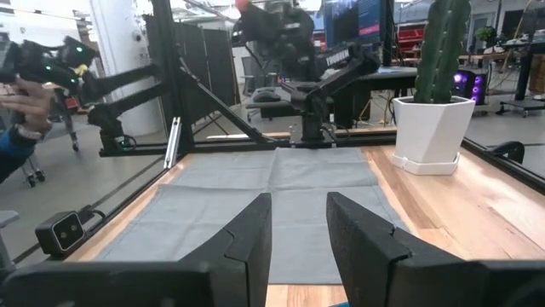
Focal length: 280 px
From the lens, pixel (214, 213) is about 471 mm away.
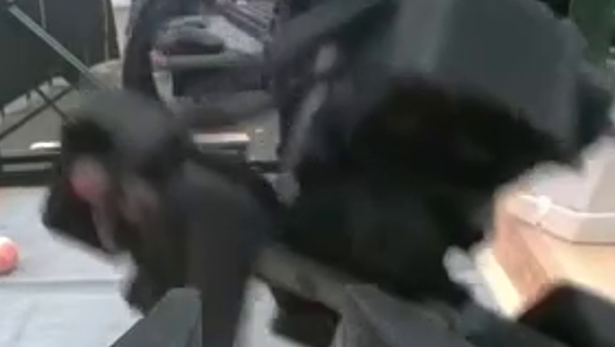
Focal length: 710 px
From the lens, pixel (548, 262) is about 551 mm away.
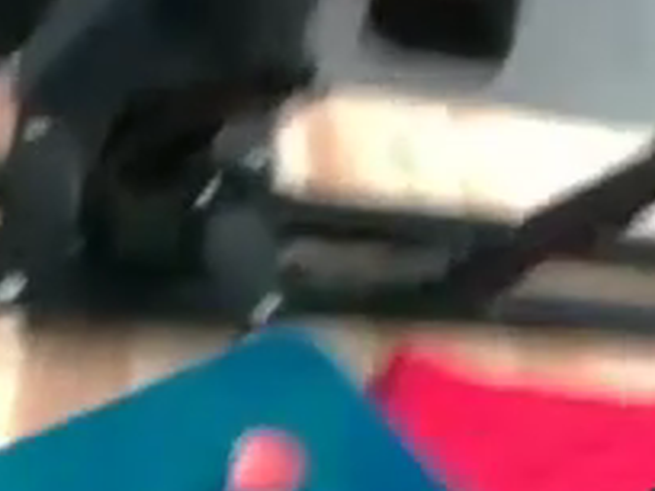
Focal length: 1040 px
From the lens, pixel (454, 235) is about 525 mm away.
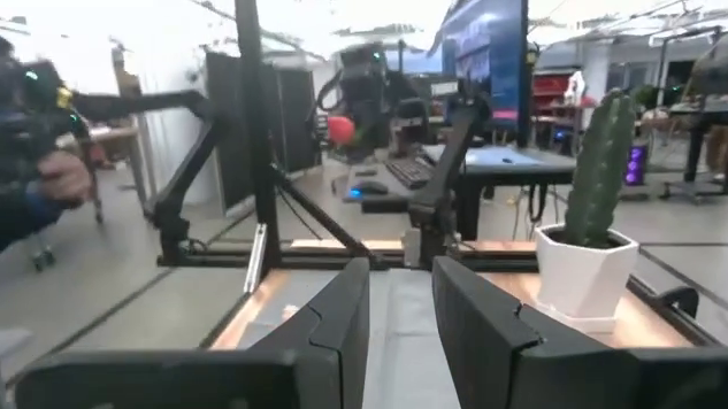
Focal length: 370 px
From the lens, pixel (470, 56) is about 1263 mm away.
